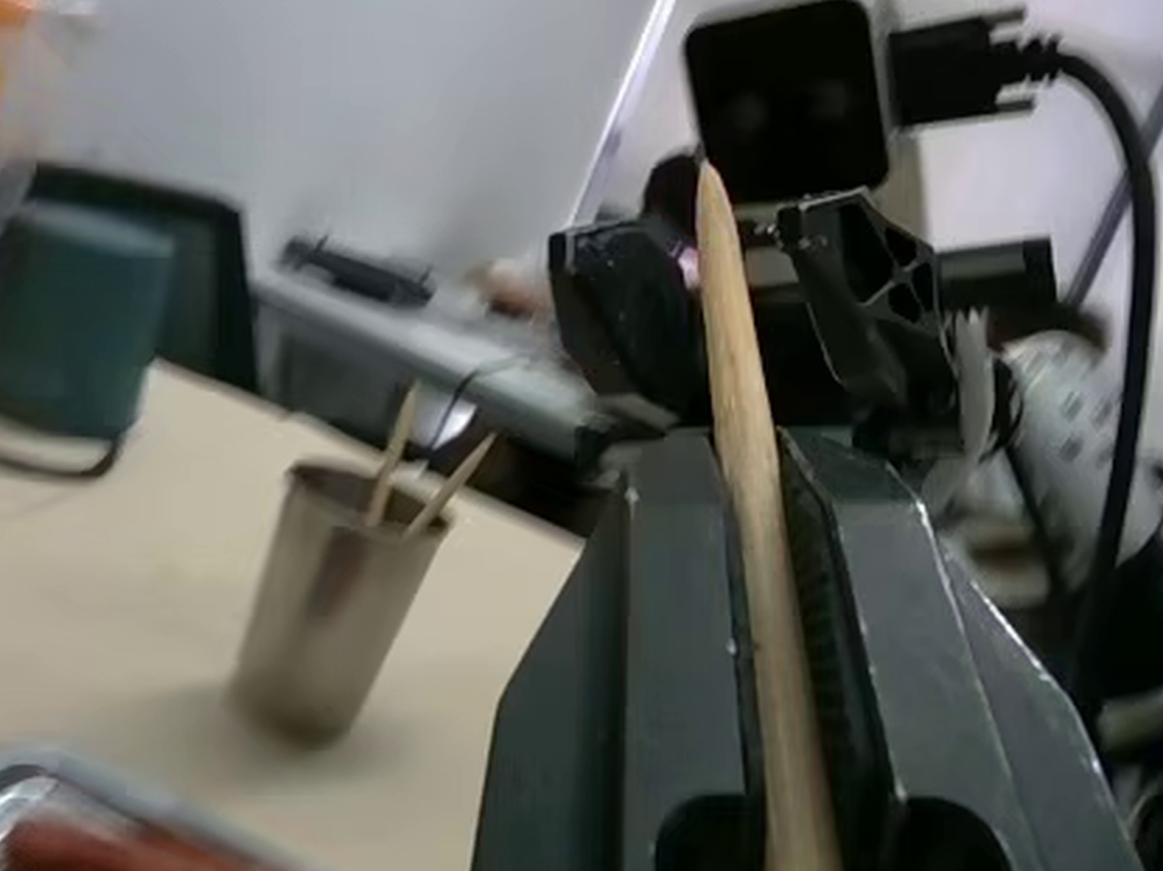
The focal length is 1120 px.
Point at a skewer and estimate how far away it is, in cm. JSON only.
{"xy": [744, 449], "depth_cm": 9.5}
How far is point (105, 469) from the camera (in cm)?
55.1
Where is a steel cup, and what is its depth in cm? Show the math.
Location: (326, 595)
Endpoints: (271, 726), (377, 485)
Apparent size = √((377 − 271)² + (726 − 485)²) = 263 px
True size ≈ 9.3 cm
Distance = focal length × true size ÷ apparent size = 1120 × 9.3 ÷ 263 = 39.6 cm
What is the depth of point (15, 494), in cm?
48.6
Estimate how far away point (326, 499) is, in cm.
42.5
